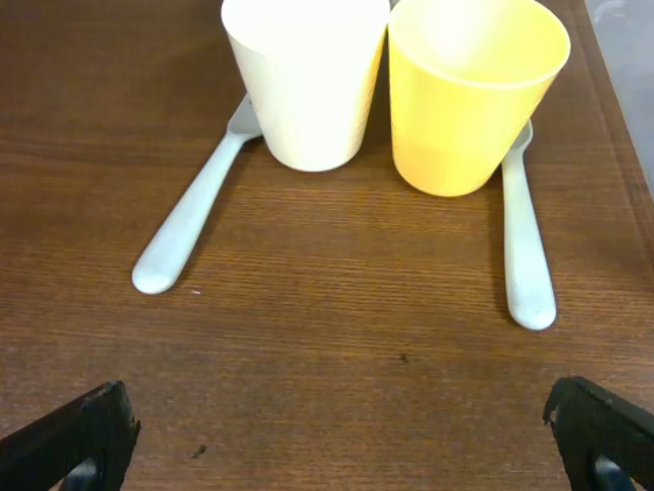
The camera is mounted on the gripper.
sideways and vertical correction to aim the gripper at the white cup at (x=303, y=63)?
left by 0.7 inches; up by 2.4 inches
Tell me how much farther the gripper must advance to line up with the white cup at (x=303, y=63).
5.0 inches
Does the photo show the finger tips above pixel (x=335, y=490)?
yes
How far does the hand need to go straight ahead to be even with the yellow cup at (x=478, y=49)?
6.9 inches
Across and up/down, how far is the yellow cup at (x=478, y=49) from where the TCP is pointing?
right by 2.6 inches; up by 2.5 inches
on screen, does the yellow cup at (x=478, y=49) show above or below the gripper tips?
above
